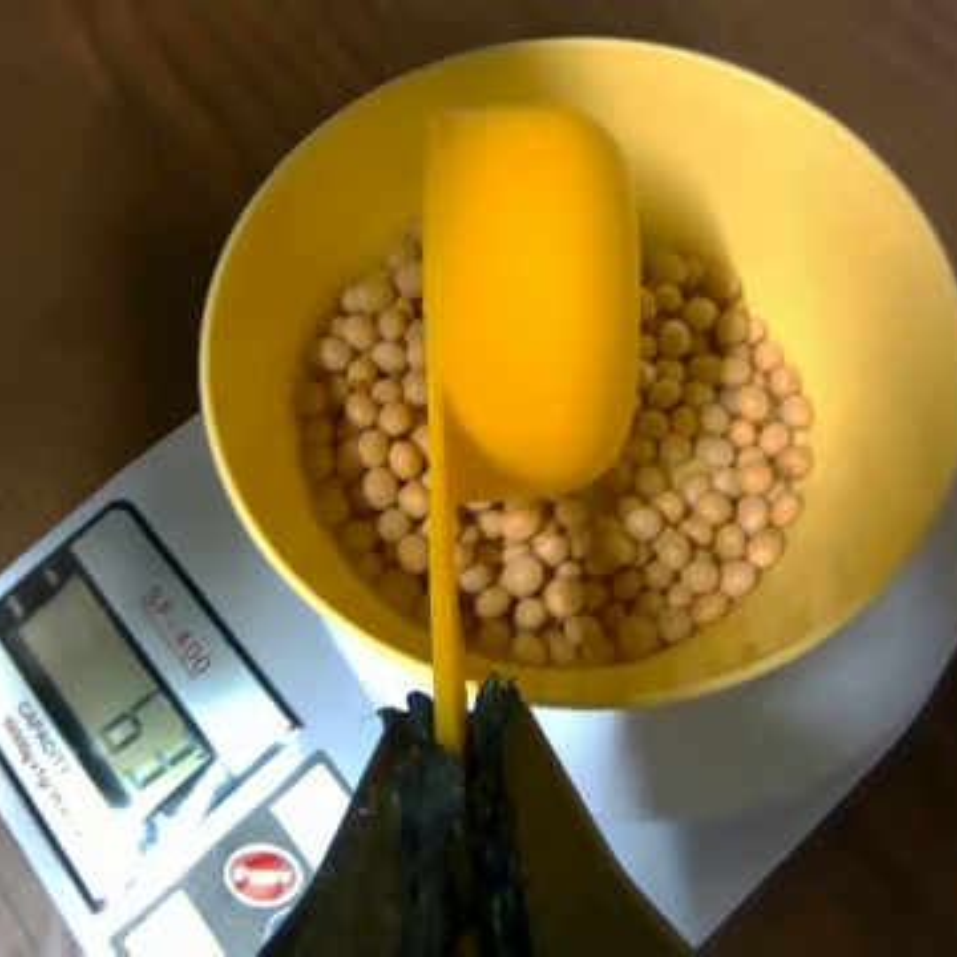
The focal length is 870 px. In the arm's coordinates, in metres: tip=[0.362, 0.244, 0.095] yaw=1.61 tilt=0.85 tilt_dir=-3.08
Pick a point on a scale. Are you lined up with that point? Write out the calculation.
Scale: pixel (870, 663)
Where the gripper would land, going straight down: (445, 824)
Offset right in the picture ≈ 0.080 m
Offset up in the picture ≈ 0.027 m
Picture right, in the arm's axes = (cos(yaw), sin(yaw)) = (cos(1.61), sin(1.61)) = (-0.039, 0.999)
Picture up, in the arm's axes = (-sin(yaw), cos(yaw)) = (-0.999, -0.039)
Move = offset right × picture right + offset up × picture up = 0.080 × (-0.039, 0.999) + 0.027 × (-0.999, -0.039) = (-0.030, 0.079) m
New position = tip + move = (0.362, 0.244) + (-0.030, 0.079) = (0.332, 0.323) m
Length of the move = √((-0.030)² + 0.079²) = 0.085 m
Lined up (within 0.02 m)? 0.085 ≥ 0.02, so no
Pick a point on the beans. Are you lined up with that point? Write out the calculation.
Beans: pixel (711, 506)
Where the gripper would land, going straight down: (445, 824)
Offset right in the picture ≈ 0.049 m
Offset up in the picture ≈ 0.052 m
Picture right, in the arm's axes = (cos(yaw), sin(yaw)) = (cos(1.61), sin(1.61)) = (-0.039, 0.999)
Picture up, in the arm's axes = (-sin(yaw), cos(yaw)) = (-0.999, -0.039)
Move = offset right × picture right + offset up × picture up = 0.049 × (-0.039, 0.999) + 0.052 × (-0.999, -0.039) = (-0.054, 0.047) m
New position = tip + move = (0.362, 0.244) + (-0.054, 0.047) = (0.308, 0.291) m
Length of the move = √((-0.054)² + 0.047²) = 0.072 m
Lined up (within 0.02 m)? 0.072 ≥ 0.02, so no
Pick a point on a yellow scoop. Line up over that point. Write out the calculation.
Yellow scoop: pixel (522, 293)
Where the gripper would land, going straight down: (445, 824)
Offset right in the picture ≈ 0.013 m
Offset up in the picture ≈ 0.066 m
Picture right, in the arm's axes = (cos(yaw), sin(yaw)) = (cos(1.61), sin(1.61)) = (-0.039, 0.999)
Picture up, in the arm's axes = (-sin(yaw), cos(yaw)) = (-0.999, -0.039)
Move = offset right × picture right + offset up × picture up = 0.013 × (-0.039, 0.999) + 0.066 × (-0.999, -0.039) = (-0.066, 0.010) m
New position = tip + move = (0.362, 0.244) + (-0.066, 0.010) = (0.296, 0.254) m
Length of the move = √((-0.066)² + 0.010²) = 0.067 m
Lined up to begin with (within 0.02 m)? 0.067 ≥ 0.02, so no
